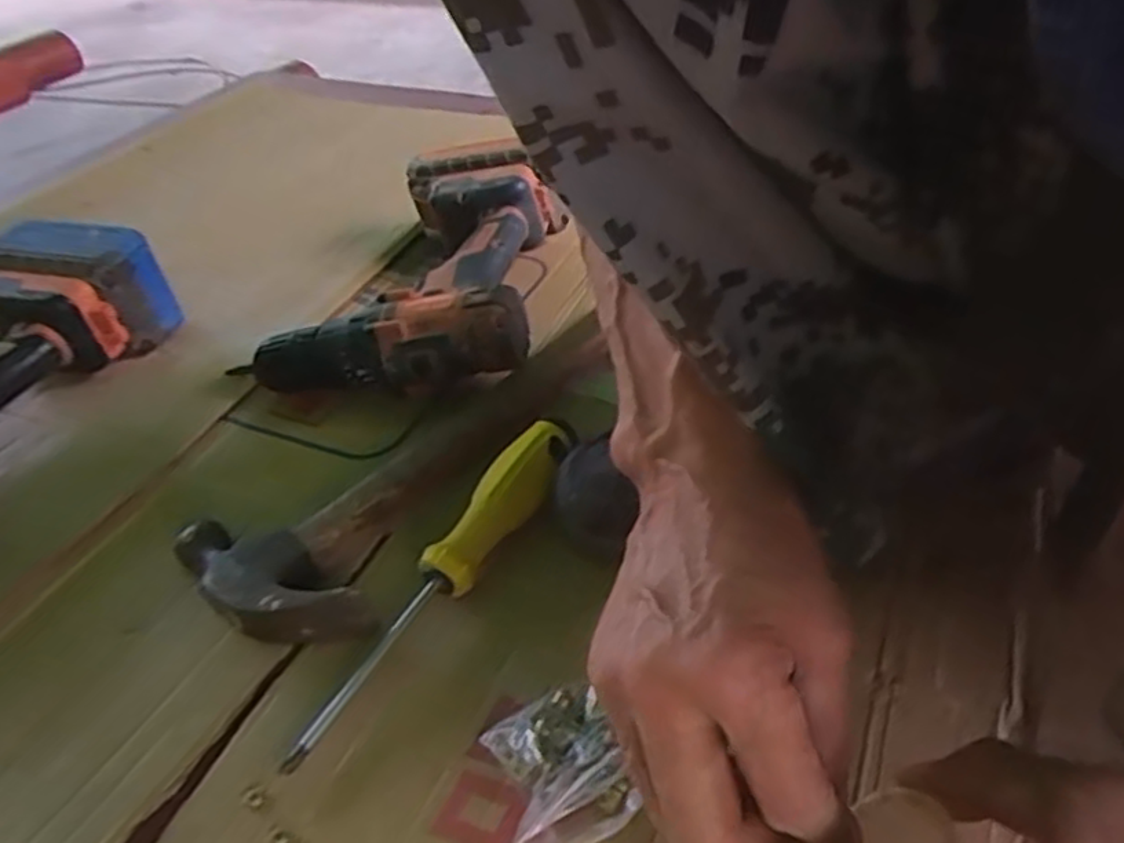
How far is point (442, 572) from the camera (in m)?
0.394
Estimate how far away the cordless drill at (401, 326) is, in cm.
57.7
